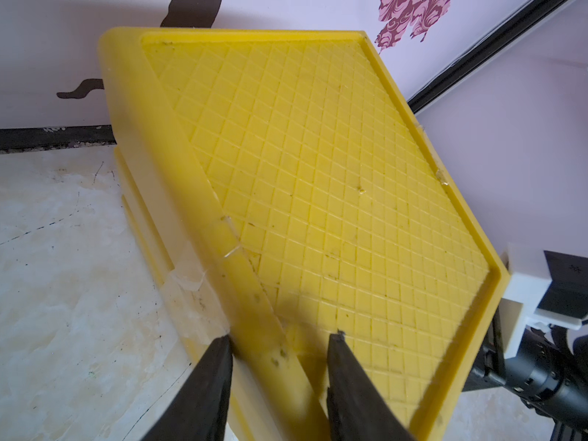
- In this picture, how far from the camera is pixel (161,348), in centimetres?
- 24.4 centimetres
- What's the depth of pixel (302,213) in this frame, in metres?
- 0.120 metres
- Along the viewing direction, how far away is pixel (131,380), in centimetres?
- 22.5 centimetres
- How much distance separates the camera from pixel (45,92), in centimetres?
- 22.8 centimetres
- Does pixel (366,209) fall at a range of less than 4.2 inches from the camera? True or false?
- false
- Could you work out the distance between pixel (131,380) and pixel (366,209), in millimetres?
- 257 millimetres
